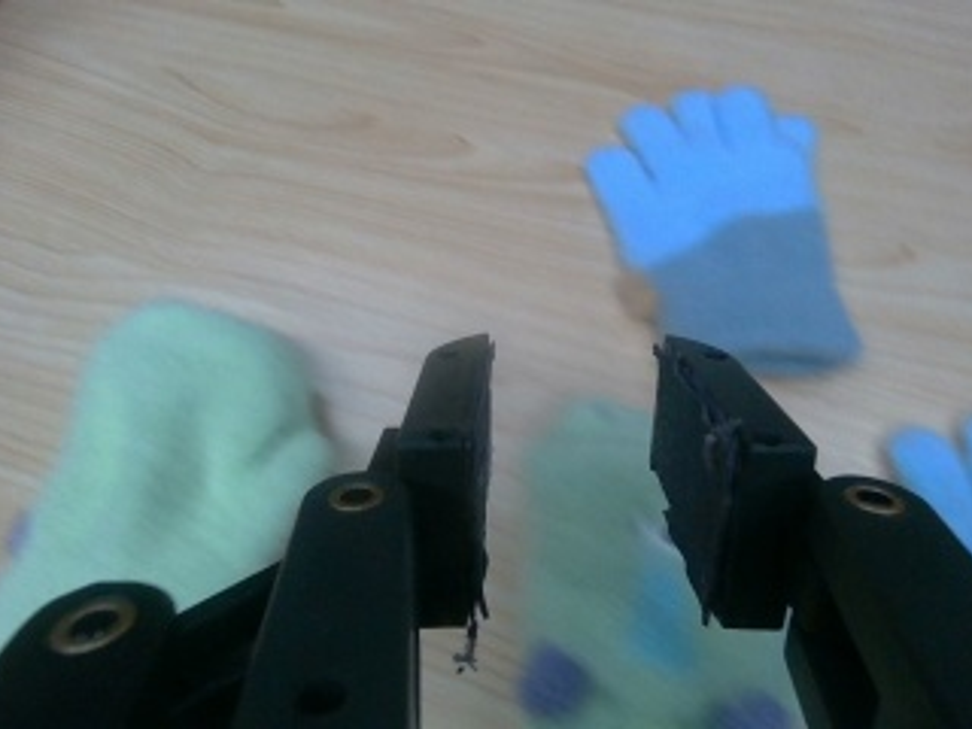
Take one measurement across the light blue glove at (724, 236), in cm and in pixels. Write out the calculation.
Actual size ≈ 7.1 cm
Edge pixels: (620, 258), (822, 217)
Size in pixels = √((822 − 620)² + (258 − 217)²) = 206 px
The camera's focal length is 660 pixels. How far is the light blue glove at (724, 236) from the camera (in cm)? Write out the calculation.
Depth = focal length × actual size / size in pixels = 660 × 7.1 / 206 = 22.7 cm
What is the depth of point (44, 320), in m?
0.218
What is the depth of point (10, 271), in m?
0.229
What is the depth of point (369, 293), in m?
0.224
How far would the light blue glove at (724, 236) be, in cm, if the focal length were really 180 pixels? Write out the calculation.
Depth = focal length × actual size / size in pixels = 180 × 7.1 / 206 = 6.2 cm
